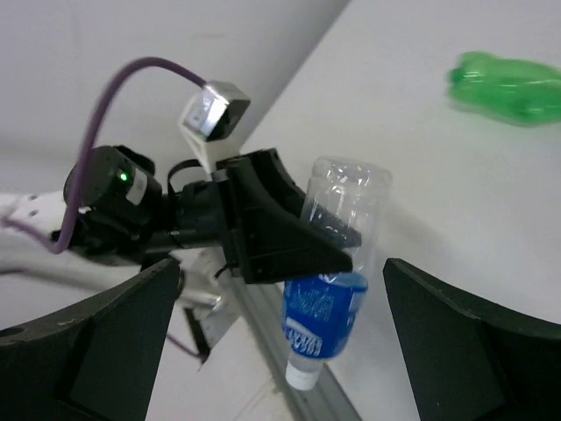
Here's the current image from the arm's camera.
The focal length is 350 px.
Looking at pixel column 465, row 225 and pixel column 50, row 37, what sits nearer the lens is pixel column 465, row 225.
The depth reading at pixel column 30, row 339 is 0.07 metres.
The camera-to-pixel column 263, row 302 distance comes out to 0.57 metres.
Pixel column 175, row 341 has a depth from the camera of 0.67 metres.
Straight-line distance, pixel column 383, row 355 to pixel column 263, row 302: 0.22 metres.
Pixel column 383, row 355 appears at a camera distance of 0.40 metres.
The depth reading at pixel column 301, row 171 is 0.63 metres.
